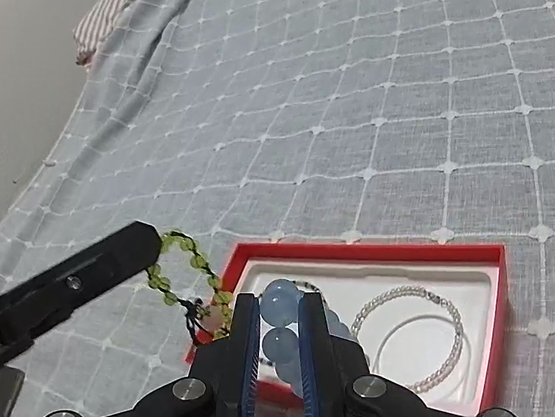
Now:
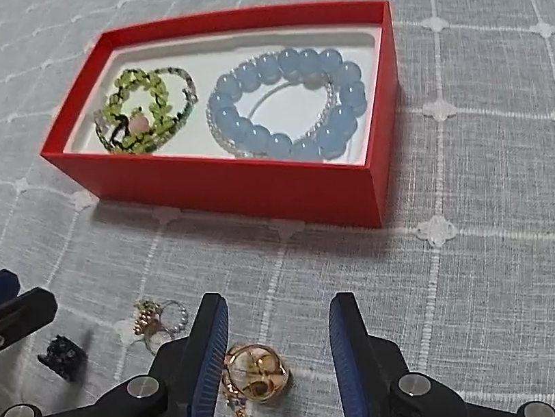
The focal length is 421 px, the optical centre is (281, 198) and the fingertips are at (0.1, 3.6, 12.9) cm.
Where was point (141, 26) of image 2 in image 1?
[276, 243]
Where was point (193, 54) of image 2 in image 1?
[327, 278]
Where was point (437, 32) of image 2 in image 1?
[543, 242]
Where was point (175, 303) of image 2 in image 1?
out of view
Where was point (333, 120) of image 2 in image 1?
[453, 362]
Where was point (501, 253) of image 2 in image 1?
out of view
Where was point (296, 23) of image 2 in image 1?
[420, 260]
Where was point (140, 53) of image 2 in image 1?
[276, 267]
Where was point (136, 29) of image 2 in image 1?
[271, 246]
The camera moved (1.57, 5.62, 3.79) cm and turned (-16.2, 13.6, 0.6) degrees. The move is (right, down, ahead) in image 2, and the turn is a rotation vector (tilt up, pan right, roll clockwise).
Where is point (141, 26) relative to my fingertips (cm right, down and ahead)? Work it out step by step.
Match in image 1: (276, 243)
Lens distortion: too large to triangulate
Depth by eye ≈ 22.7 cm
Right of the camera ≈ -8.4 cm
Down from the camera ≈ -10.3 cm
From the fingertips = (right, down, depth) - fingertips = (-8.4, -10.3, 22.7) - (0.1, 3.6, 12.9) = (-8.5, -13.9, 9.8) cm
Between the fingers? no
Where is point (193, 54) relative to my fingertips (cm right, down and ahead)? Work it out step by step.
Match in image 1: (327, 278)
Lens distortion: too large to triangulate
Depth by eye ≈ 22.4 cm
Right of the camera ≈ -4.9 cm
Down from the camera ≈ -8.1 cm
From the fingertips = (right, down, depth) - fingertips = (-4.9, -8.1, 22.4) - (0.1, 3.6, 12.9) = (-5.0, -11.7, 9.5) cm
Between the fingers? no
